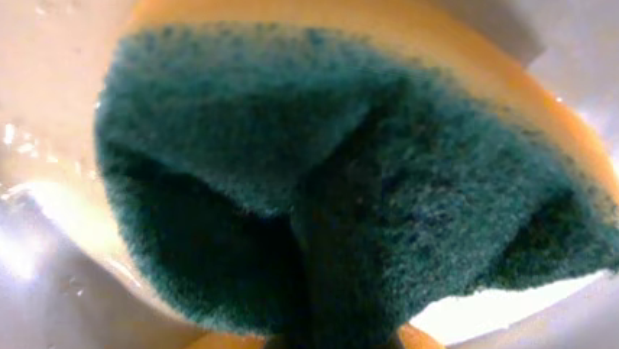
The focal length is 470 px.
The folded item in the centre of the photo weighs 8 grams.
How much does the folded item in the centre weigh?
8 grams

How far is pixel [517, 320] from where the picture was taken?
13.1 cm

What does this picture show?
A close-up of a folded, dark green scouring pad in front of a smooth orange-yellow curved surface, with shiny grey surroundings.

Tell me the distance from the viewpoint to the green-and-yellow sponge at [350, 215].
7.4 cm

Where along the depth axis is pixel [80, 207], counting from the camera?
9.4 cm

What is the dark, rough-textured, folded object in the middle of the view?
It looks like a green scouring pad or sponge.

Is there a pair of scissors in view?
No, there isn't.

